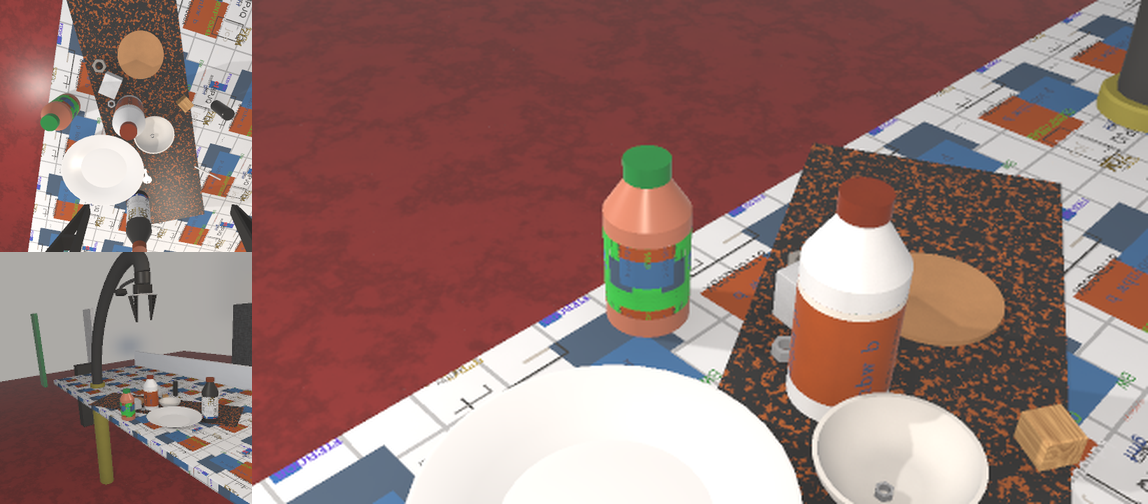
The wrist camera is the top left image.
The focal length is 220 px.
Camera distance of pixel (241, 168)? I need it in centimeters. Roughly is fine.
55 centimeters
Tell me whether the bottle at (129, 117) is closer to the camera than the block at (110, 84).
Yes
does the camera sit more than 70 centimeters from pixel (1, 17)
Yes
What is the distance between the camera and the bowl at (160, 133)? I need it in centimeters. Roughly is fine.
52 centimeters
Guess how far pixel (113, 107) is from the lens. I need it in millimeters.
501 millimeters
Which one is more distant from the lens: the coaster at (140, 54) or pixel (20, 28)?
Pixel (20, 28)
